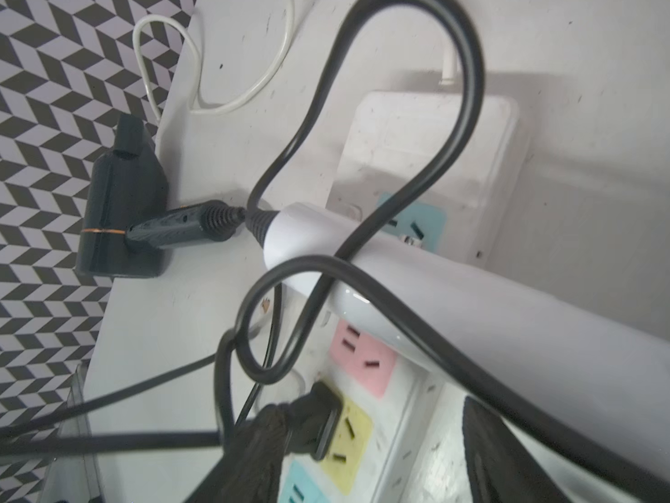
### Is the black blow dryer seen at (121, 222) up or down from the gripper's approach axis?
down

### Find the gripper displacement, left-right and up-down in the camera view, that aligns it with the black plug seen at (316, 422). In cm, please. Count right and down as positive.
(-1.8, +3.7)

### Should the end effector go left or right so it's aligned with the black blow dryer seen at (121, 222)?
left

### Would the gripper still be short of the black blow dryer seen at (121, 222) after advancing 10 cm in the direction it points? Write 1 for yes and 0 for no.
1

